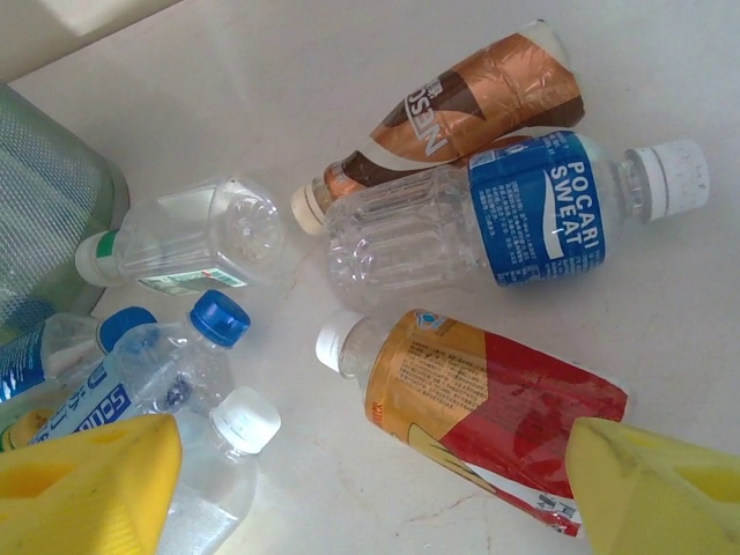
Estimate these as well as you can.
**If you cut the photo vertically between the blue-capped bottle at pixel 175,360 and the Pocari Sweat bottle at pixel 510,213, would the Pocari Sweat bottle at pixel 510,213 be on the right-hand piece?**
yes

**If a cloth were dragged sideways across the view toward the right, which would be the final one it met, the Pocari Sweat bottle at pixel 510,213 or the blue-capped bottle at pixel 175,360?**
the Pocari Sweat bottle

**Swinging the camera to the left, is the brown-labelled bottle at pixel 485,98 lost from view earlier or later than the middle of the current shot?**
earlier

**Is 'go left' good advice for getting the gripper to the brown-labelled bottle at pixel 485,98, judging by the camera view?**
no

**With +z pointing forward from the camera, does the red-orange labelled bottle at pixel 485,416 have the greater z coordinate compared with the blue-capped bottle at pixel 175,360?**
no

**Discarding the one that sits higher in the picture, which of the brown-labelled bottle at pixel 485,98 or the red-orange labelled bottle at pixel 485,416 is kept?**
the red-orange labelled bottle

